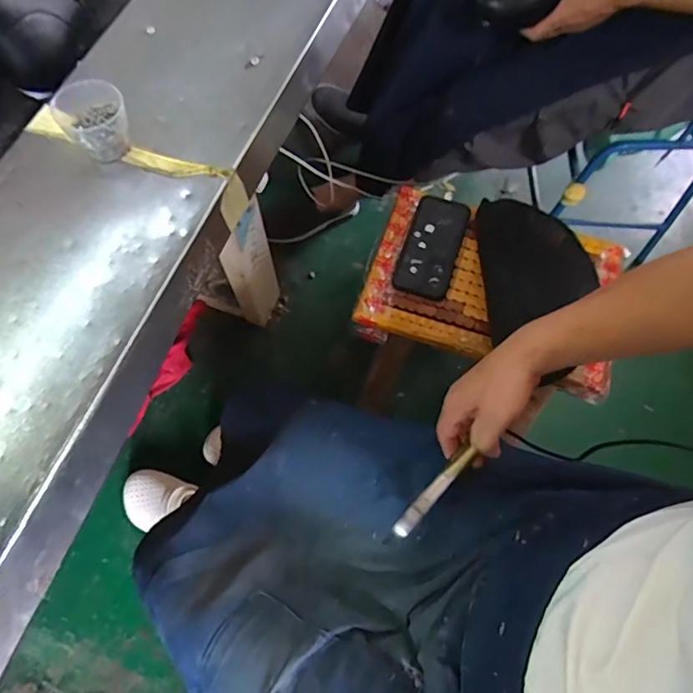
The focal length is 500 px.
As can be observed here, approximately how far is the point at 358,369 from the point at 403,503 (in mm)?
754

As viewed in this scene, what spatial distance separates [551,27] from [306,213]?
2.216 feet

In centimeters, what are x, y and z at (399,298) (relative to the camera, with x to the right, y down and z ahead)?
(7.6, -6.9, 72.2)

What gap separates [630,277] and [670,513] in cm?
18.6

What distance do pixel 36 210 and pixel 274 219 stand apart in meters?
0.857

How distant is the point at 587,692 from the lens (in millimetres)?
308

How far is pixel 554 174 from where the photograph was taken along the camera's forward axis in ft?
4.201

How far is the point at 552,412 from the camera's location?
3.911 ft

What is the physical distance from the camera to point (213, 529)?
61.4 centimetres

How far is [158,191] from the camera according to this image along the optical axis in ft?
1.604

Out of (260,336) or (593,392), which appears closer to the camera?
(593,392)

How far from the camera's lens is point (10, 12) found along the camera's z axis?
523mm

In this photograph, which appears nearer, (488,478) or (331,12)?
(488,478)

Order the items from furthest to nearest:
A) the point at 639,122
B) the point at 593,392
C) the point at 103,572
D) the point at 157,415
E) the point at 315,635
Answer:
the point at 157,415 → the point at 103,572 → the point at 639,122 → the point at 593,392 → the point at 315,635

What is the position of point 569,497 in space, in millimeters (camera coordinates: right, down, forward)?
(216, 146, 488)

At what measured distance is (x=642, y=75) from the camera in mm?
783

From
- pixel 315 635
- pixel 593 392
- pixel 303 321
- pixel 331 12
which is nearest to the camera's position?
pixel 315 635

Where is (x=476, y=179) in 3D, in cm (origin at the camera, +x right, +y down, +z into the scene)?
(37.3, -47.8, 144.3)

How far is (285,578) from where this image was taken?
585 mm

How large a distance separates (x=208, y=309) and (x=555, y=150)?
805mm

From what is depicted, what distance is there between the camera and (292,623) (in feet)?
1.687

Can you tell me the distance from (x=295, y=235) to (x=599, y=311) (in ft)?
3.372

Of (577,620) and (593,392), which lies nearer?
(577,620)
